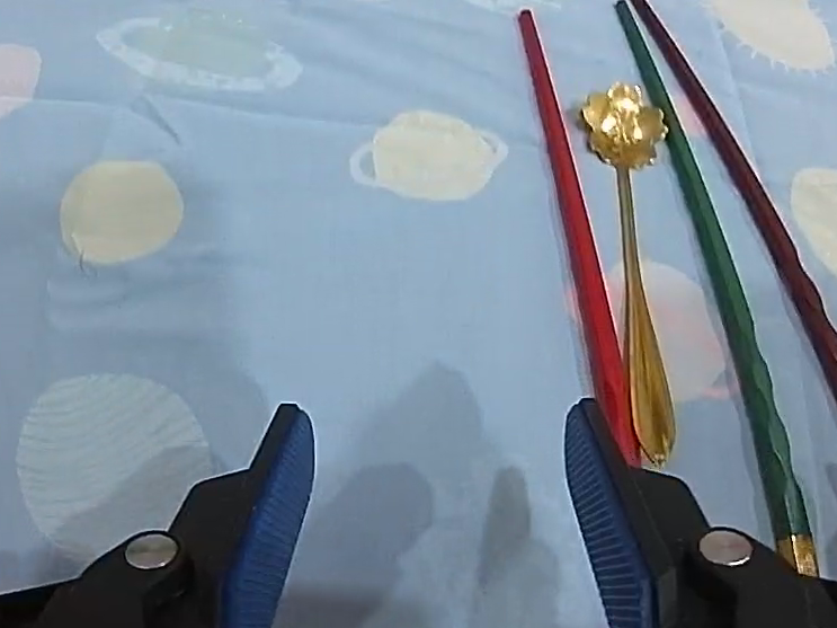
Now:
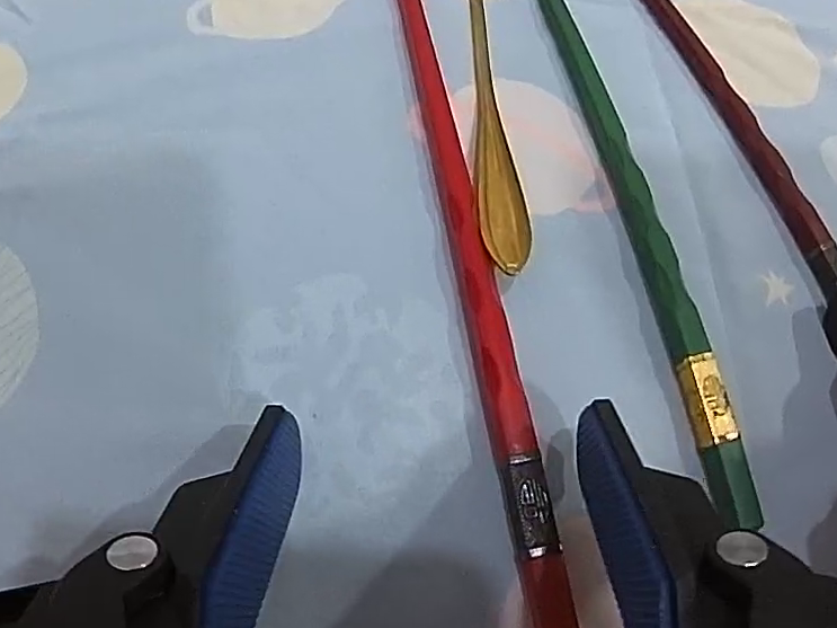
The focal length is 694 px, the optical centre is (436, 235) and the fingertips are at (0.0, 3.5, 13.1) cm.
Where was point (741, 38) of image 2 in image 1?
out of view
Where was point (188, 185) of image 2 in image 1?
[361, 351]
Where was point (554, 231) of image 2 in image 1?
[690, 418]
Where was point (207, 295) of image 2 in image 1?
[383, 464]
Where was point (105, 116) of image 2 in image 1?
[272, 266]
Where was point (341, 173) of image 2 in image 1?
[507, 351]
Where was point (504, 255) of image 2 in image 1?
[651, 442]
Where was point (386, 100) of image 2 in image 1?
[545, 278]
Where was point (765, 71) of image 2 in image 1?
out of view
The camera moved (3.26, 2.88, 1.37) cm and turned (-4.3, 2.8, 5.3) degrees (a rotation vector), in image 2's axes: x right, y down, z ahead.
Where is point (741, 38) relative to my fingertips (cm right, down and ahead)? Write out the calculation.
Same point in image 1: out of view, so can't triangulate
Estimated depth ≈ 20.3 cm
Right of the camera ≈ 9.9 cm
Down from the camera ≈ -6.4 cm
Offset = (right, down, depth) − fingertips = (9.9, -6.4, 20.3) − (0.0, 3.5, 13.1) = (9.9, -9.9, 7.2) cm
Is that point where the fingertips would close? no
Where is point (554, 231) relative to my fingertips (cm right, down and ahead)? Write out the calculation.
Same point in image 1: (690, 418)
Lens distortion: too large to triangulate
Estimated depth ≈ 15.7 cm
Right of the camera = (x − centre x) × depth ÷ focal length = (554 − 436) × 15.7 ÷ 694 = 2.7 cm
Down from the camera = (y − centre y) × depth ÷ focal length = (231 − 235) × 15.7 ÷ 694 = -0.1 cm
Offset = (right, down, depth) − fingertips = (2.7, -0.1, 15.7) − (0.0, 3.5, 13.1) = (2.7, -3.6, 2.6) cm
Is that point where the fingertips would close? no
